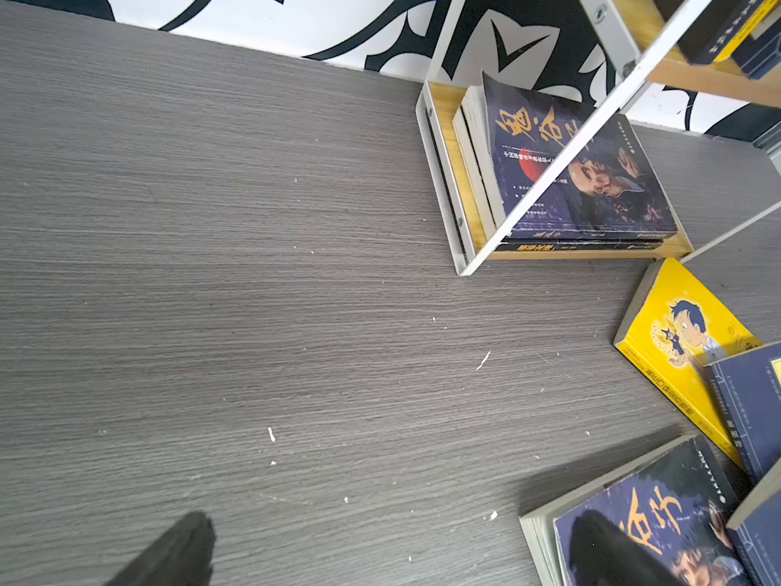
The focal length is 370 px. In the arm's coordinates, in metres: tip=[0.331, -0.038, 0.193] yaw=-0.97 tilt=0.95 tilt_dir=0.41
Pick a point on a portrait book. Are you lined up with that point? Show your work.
Portrait book: at (583, 174)
Spot straight below the gripper: (314, 528)
Error right in the image ≈ 0.232 m
Error up in the image ≈ 0.289 m
Image right, in the arm's axes = (cos(yaw), sin(yaw)) = (cos(-0.97), sin(-0.97)) = (0.565, -0.825)
Image up, in the arm's axes = (-sin(yaw), cos(yaw)) = (0.825, 0.565)
Move = error right * image right + error up * image up = 0.232 * (0.565, -0.825) + 0.289 * (0.825, 0.565) = (0.370, -0.028) m
Target = tip + move = (0.331, -0.038) + (0.370, -0.028) = (0.701, -0.066) m
Distance to move = sqrt(0.370^2 + (-0.028)^2) = 0.371 m
Lined up (within 0.02 m)? 0.371 >= 0.02, so no
